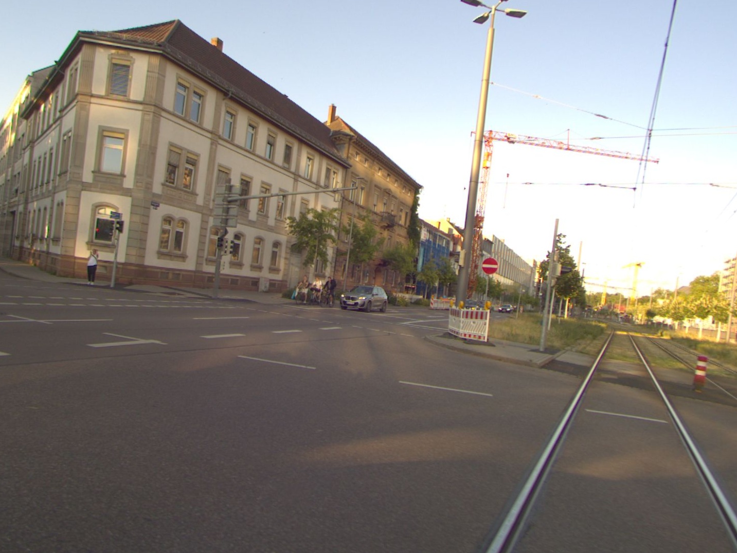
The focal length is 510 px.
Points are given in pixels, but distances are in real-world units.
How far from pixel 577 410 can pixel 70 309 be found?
12.7 m

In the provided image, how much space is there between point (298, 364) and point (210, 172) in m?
24.8

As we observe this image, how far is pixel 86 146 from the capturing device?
2586cm

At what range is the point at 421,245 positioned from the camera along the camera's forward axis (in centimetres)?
6780

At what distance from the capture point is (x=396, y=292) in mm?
54207

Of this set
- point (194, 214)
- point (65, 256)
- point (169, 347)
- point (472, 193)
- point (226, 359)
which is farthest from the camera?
point (194, 214)

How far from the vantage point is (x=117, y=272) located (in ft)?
85.6

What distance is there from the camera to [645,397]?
10.4 meters

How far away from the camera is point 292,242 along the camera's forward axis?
1612 inches

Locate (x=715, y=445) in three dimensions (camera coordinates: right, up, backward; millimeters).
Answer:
(4578, -2162, -7014)

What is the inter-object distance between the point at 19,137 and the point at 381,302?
1556 inches

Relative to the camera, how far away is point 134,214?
85.9ft

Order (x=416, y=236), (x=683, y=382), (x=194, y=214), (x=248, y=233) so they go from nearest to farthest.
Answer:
(x=683, y=382)
(x=194, y=214)
(x=248, y=233)
(x=416, y=236)

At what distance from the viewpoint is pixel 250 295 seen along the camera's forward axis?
3295 centimetres

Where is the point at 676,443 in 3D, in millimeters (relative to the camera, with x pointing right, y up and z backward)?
(3951, -2074, -6806)

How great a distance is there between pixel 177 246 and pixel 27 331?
68.6 feet

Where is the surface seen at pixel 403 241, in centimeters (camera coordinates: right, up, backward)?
(437, 428, -6567)

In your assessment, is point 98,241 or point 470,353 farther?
point 98,241

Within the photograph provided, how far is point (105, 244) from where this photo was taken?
1033 inches

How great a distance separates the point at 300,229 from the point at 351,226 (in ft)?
25.5

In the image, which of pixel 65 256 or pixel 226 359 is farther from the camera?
pixel 65 256

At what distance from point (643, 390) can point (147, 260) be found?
24088 millimetres
